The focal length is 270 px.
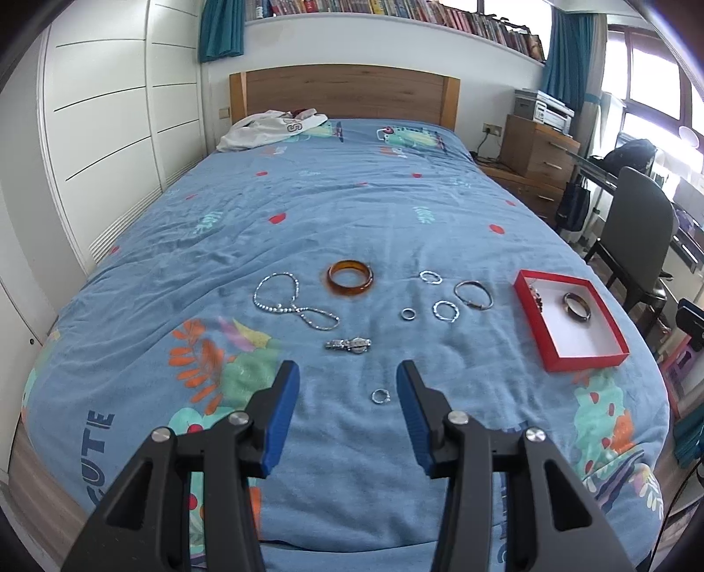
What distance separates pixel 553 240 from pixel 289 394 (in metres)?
0.84

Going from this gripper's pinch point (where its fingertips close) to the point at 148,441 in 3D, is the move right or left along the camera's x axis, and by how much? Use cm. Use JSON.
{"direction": "left", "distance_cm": 6.1}

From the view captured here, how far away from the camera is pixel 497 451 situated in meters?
0.06

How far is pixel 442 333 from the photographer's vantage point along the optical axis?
360 millimetres

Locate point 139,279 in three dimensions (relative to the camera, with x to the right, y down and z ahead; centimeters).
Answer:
(-42.9, -3.5, 43.4)

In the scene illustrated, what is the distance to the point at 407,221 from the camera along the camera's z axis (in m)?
0.59

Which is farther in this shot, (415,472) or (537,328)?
(537,328)

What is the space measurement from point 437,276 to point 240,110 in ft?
5.99

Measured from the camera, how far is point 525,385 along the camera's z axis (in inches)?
11.70

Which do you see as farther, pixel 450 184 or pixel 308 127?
pixel 308 127

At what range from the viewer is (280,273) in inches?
17.18

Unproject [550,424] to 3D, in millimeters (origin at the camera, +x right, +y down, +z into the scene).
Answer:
(265, 168, 251)

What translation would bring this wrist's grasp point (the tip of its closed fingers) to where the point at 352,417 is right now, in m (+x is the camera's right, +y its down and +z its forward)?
(0.005, 0.099, 0.149)

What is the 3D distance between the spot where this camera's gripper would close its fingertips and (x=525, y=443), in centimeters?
8.9

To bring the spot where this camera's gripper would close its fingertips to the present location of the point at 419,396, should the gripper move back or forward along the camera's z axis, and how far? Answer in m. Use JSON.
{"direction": "back", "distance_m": 0.041}

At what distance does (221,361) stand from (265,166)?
833 millimetres

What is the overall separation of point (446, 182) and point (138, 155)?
4.634 ft

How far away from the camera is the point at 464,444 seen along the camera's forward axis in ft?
0.21

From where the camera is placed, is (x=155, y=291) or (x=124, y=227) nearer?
(x=155, y=291)

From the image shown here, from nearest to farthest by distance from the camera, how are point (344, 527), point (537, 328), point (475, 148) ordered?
point (344, 527) < point (537, 328) < point (475, 148)

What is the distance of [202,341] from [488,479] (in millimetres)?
373

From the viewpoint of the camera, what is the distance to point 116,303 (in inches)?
15.34

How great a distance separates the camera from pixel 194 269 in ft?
1.47

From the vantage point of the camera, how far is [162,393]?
10.94 inches

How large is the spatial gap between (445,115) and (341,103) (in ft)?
2.34

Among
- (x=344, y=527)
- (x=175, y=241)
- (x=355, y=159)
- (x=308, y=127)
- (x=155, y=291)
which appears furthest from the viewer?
(x=308, y=127)

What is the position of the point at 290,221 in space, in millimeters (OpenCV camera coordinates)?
(-126, -164, 562)
